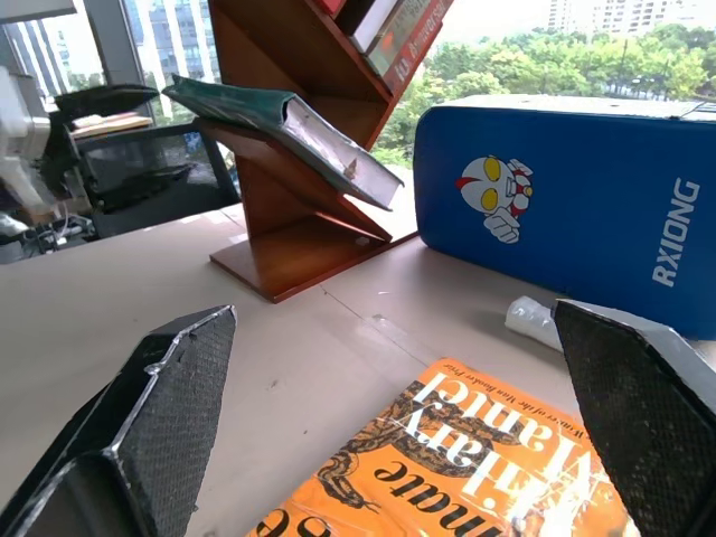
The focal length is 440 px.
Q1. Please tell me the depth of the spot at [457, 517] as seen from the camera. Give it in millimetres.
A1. 211

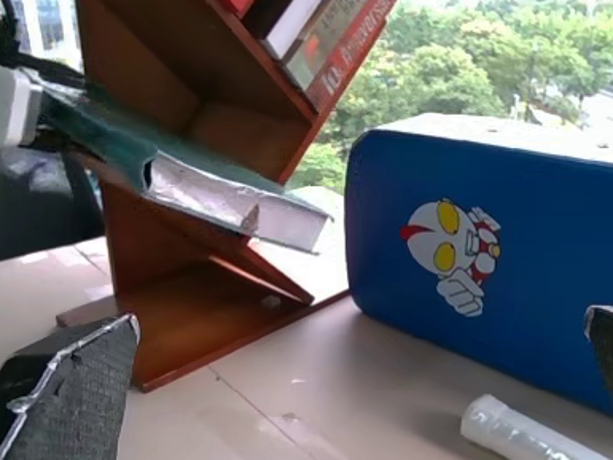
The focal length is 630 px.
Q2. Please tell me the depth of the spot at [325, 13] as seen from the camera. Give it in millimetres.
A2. 452

